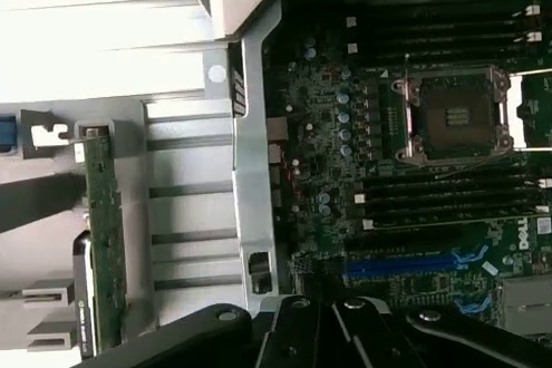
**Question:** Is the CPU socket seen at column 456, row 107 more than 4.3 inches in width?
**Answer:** No.

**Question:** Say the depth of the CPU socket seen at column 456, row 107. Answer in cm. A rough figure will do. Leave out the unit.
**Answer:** 35

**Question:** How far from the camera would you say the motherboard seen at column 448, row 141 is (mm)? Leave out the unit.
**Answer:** 353

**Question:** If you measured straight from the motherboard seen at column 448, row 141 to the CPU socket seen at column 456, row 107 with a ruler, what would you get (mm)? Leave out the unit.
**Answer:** 28

